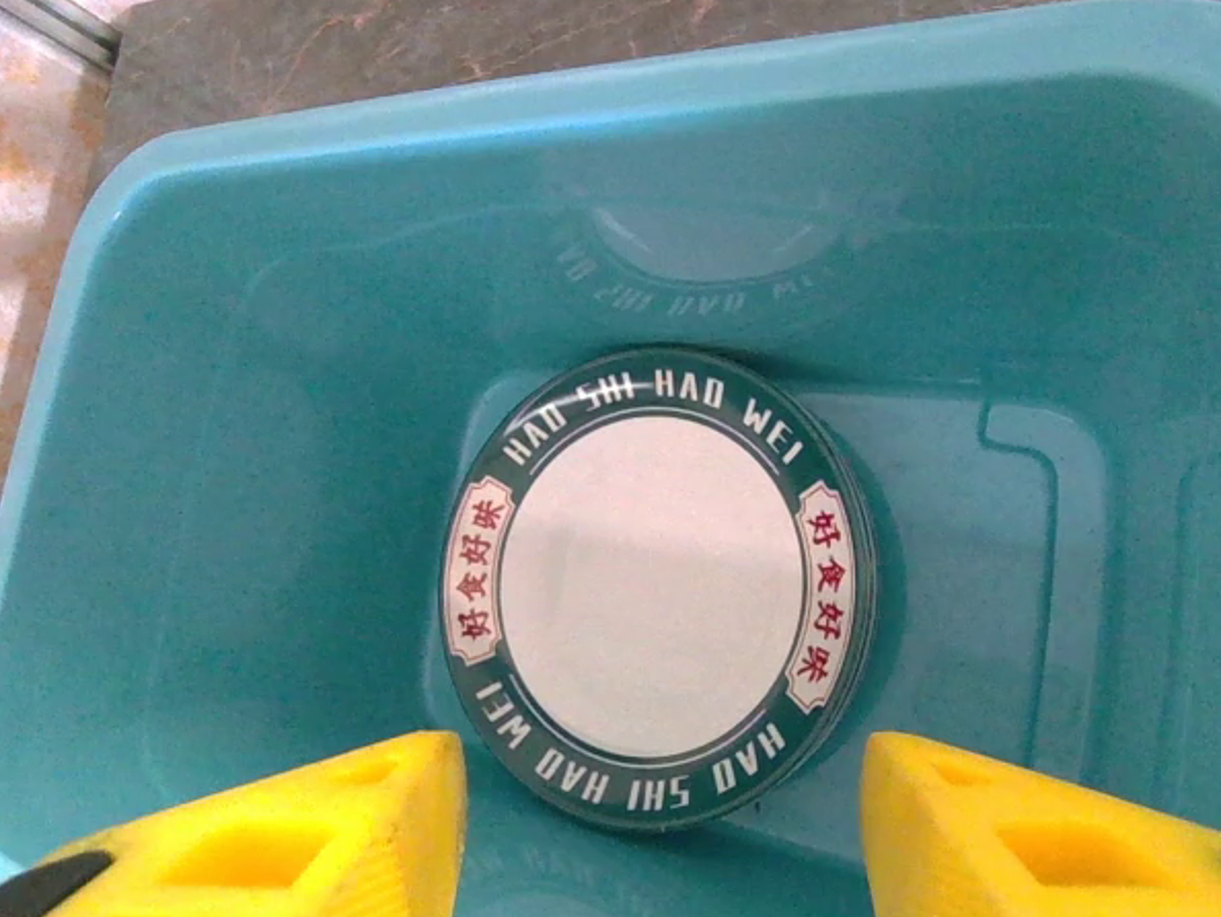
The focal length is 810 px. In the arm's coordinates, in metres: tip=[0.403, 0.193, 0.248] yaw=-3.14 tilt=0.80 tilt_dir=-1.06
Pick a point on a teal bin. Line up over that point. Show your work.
Teal bin: pixel (1008, 237)
Spot straight below the gripper: (941, 688)
Gap right in the image: about 0.040 m
Gap up in the image: about 0.106 m
Image right, in the arm's axes = (cos(yaw), sin(yaw)) = (cos(-3.14), sin(-3.14)) = (-1.000, -0.002)
Image up, in the arm's axes = (-sin(yaw), cos(yaw)) = (0.002, -1.000)
Move = gap right * image right + gap up * image up = 0.040 * (-1.000, -0.002) + 0.106 * (0.002, -1.000) = (-0.040, -0.106) m
Target = tip + move = (0.403, 0.193) + (-0.040, -0.106) = (0.363, 0.087) m
Distance to move = sqrt((-0.040)^2 + (-0.106)^2) = 0.113 m
Lined up to begin with (within 0.02 m)? 0.113 >= 0.02, so no
